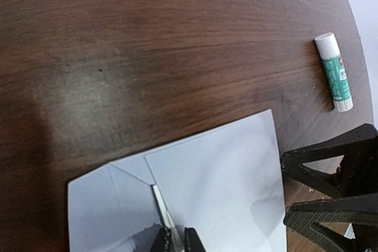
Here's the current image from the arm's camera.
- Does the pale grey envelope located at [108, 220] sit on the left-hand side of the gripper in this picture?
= Yes.
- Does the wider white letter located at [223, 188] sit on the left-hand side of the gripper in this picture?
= No.
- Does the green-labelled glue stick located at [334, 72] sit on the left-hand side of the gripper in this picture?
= No.
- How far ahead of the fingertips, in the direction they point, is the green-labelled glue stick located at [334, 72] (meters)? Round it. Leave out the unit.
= 0.14
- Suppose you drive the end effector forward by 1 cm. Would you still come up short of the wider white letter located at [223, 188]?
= Yes.
